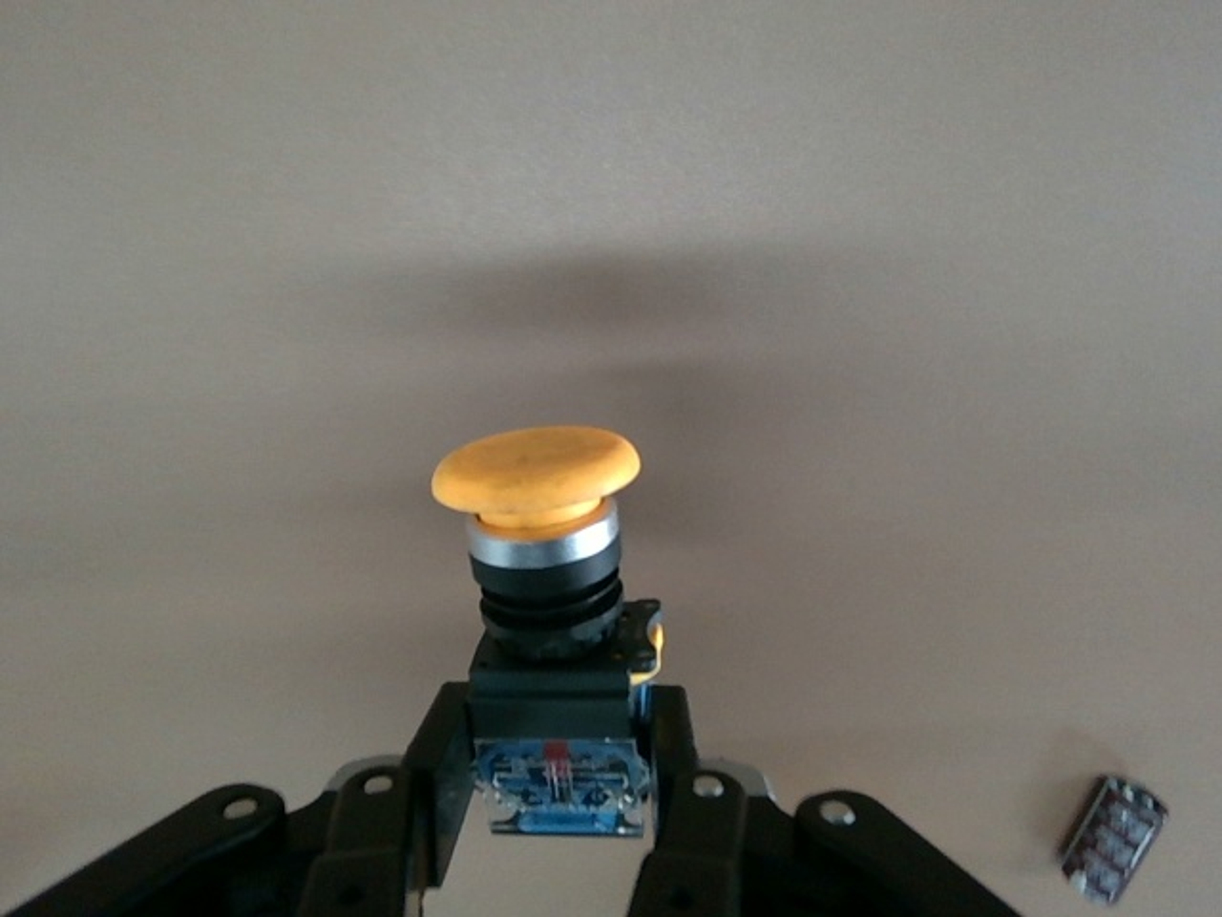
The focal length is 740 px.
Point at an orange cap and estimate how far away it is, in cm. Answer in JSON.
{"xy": [535, 474], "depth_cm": 13.6}
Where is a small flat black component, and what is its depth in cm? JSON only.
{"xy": [1114, 835], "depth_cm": 39.1}
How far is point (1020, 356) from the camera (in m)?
0.332
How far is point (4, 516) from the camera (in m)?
0.345
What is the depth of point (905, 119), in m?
0.301
